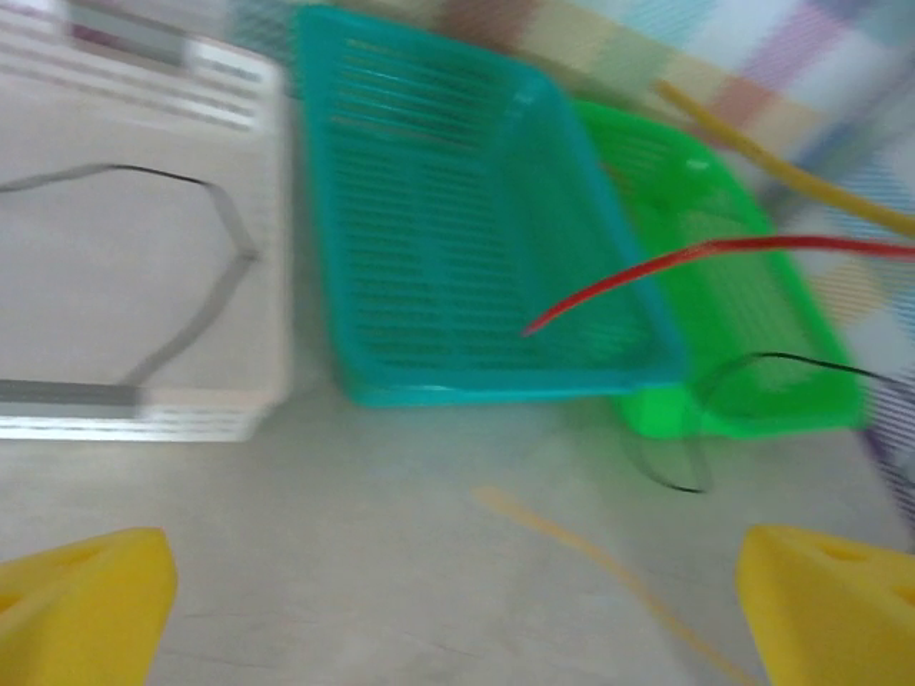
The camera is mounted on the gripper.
The picture puts the white basket at column 112, row 257 at a depth of 37.1 cm.
In the left-right direction, the white basket at column 112, row 257 is displaced from the claw by 22.5 cm to the left.
